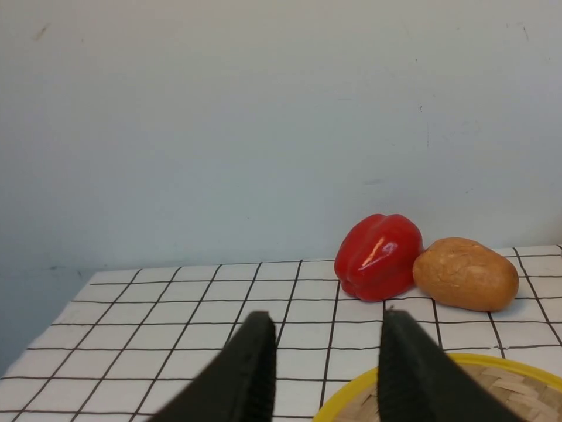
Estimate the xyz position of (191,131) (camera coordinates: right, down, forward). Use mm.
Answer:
(-93, -83, 563)

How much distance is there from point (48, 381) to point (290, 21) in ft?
1.258

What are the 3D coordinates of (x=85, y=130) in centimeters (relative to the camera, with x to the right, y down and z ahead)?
(-20.4, -8.4, 57.3)

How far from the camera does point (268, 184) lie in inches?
22.82

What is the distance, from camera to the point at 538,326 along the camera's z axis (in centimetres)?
44.0

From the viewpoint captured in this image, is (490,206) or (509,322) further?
(490,206)

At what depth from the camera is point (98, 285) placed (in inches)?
23.34

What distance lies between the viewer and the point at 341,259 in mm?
515

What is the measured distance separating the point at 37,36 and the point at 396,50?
348 mm

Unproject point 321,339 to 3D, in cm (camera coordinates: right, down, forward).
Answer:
(3.5, 11.3, 46.0)

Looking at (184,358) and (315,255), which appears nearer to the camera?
(184,358)

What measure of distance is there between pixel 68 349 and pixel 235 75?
30.1cm

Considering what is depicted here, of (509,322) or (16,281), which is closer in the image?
(509,322)

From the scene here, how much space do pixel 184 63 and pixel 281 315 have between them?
10.45 inches

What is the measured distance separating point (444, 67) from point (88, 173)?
39.1 cm

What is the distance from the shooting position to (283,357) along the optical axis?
44.3cm

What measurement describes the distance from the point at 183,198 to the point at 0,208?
208 mm

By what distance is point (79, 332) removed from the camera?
1.691ft

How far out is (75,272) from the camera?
2.122 feet

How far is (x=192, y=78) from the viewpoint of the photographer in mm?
540

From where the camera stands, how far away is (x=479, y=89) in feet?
1.705
